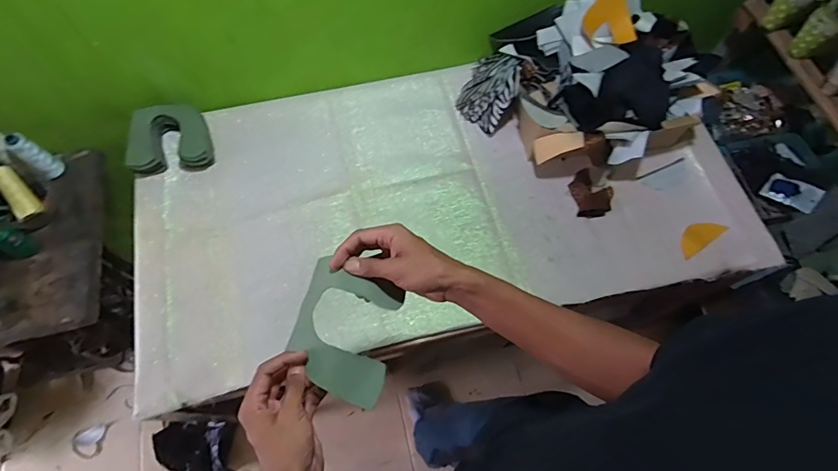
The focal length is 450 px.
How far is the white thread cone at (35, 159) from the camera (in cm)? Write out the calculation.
Endpoints: (4, 137), (64, 172)
Physical span ≈ 13.8 cm
Span in the image = √((64 - 4)² + (172 - 137)²) = 69 px
Depth = focal length × physical span / span in the image = 450 × 13.8 / 69 = 90.0 cm
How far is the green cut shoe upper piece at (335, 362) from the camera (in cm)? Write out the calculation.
Endpoints: (380, 279), (336, 397)
Physical span ≈ 13.8 cm
Span in the image = √((380 - 336)² + (397 - 279)²) = 126 px
Depth = focal length × physical span / span in the image = 450 × 13.8 / 126 = 49.3 cm
